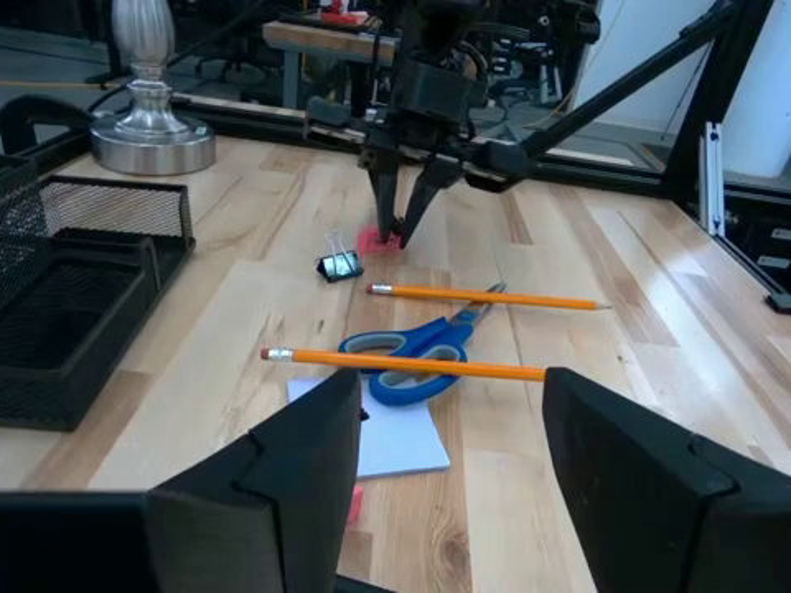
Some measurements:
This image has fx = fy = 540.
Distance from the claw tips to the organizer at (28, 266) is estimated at 30.8 centimeters.
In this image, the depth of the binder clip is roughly 42.9 centimeters.
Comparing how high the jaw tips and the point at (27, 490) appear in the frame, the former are higher.
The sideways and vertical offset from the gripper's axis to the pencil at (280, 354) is 8.6 centimeters left and 8.3 centimeters down.
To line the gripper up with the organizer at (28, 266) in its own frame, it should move 23.2 centimeters left and 3.0 centimeters down.
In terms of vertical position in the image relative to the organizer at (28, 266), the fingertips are further down.
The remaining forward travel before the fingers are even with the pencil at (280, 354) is 19.3 centimeters.
